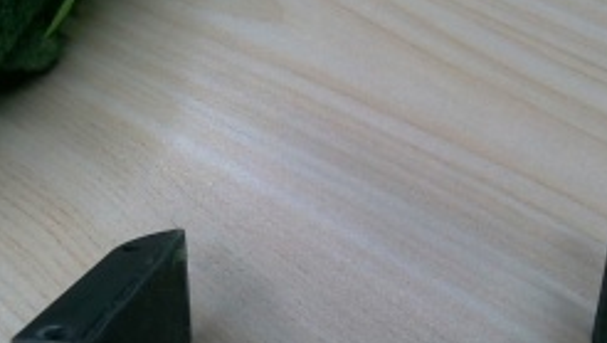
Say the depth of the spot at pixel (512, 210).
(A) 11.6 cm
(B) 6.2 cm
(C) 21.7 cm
(A)

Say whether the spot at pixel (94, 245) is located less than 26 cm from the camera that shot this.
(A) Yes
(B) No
(A)

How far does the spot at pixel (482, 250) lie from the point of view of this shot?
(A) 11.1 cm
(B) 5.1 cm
(A)

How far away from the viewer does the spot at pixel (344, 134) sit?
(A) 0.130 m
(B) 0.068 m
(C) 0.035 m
(A)

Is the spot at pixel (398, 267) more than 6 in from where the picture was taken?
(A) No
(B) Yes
(A)

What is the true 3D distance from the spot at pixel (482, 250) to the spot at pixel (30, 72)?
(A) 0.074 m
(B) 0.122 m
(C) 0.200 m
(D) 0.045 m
(B)

